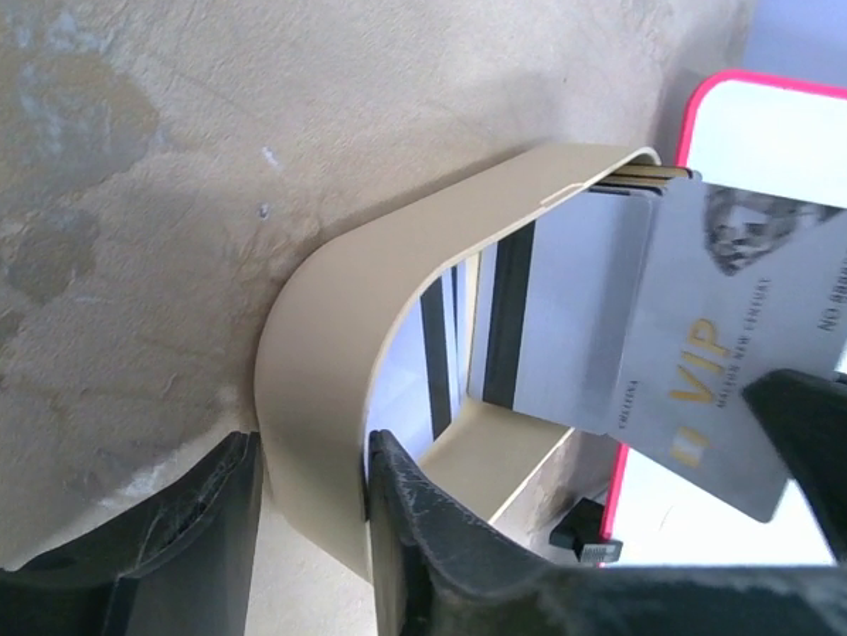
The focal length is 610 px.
Does the pale VIP card at pixel (762, 261) appear on the left or right relative to the tool tip?

Right.

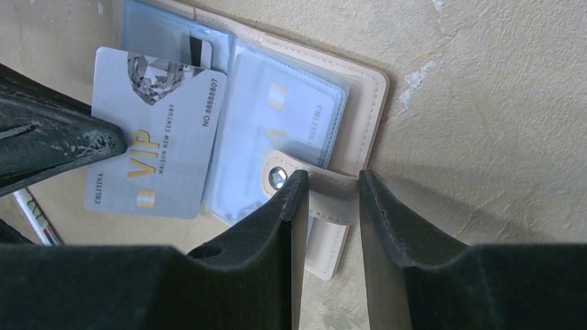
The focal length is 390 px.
Does the pale credit card at pixel (157, 97) appear on the left or right relative to the tool tip?

Left.

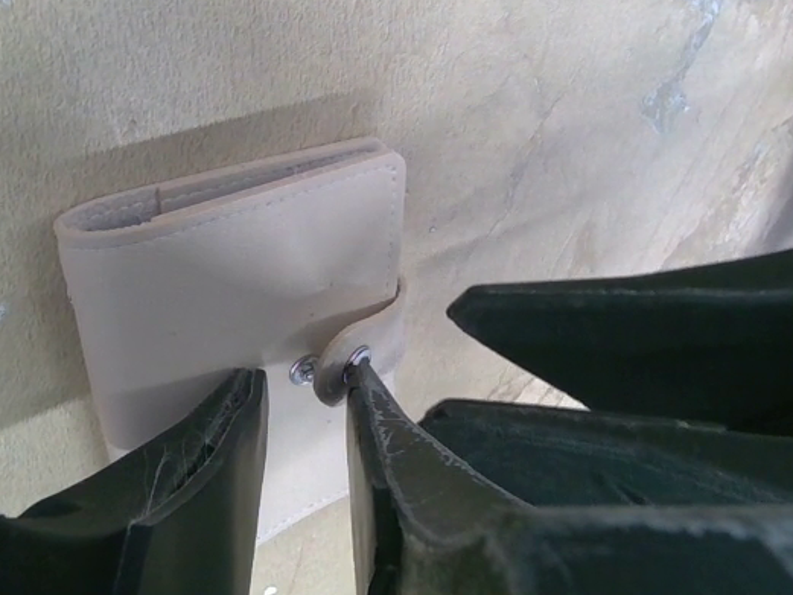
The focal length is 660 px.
Does the card holder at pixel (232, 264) appear on the left or right relative to the tool tip?

Left.

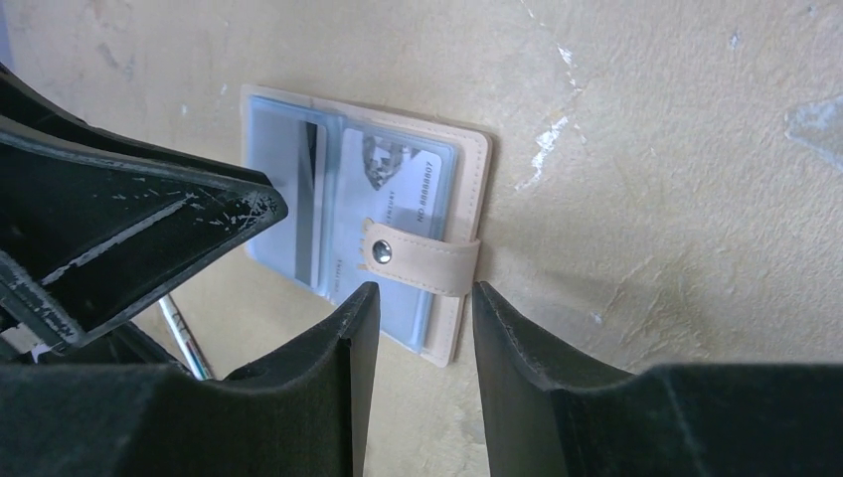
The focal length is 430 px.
Does the pale credit card appear on the left or right relative to the tool tip?

Left.

